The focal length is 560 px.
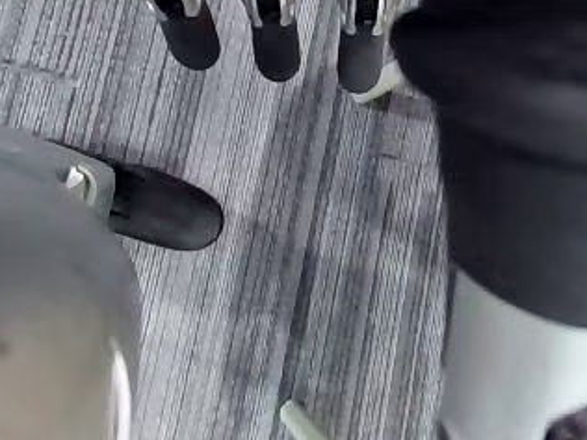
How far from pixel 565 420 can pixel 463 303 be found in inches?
0.93

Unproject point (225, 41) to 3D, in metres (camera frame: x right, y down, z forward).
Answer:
(-0.071, -0.188, 0.589)

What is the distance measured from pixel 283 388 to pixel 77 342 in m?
0.48

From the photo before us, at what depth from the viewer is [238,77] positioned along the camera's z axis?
59.3 centimetres

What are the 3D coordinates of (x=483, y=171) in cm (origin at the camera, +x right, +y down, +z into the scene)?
(2.1, -0.5, 5.9)

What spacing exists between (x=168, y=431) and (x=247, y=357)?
10.3 cm

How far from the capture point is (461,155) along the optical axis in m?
0.06

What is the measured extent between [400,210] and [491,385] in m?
0.55

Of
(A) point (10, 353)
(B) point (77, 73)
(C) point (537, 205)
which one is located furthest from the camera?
(B) point (77, 73)

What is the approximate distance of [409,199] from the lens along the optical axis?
62.3 cm

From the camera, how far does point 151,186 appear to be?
533 millimetres

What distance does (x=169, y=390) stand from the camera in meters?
0.60

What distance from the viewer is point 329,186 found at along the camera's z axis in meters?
0.61

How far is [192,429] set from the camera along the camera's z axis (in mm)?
602

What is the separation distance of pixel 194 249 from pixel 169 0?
45.5 centimetres

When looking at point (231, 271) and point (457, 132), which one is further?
point (231, 271)

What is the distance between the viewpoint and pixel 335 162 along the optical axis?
611mm

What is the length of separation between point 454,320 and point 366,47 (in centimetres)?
9.0

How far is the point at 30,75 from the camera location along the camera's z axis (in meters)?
0.57

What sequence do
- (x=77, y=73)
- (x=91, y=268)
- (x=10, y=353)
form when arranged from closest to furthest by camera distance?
(x=10, y=353)
(x=91, y=268)
(x=77, y=73)

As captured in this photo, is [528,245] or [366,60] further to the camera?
[366,60]

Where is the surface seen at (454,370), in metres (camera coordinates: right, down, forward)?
(0.024, 0.022, 0.084)

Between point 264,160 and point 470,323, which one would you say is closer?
point 470,323
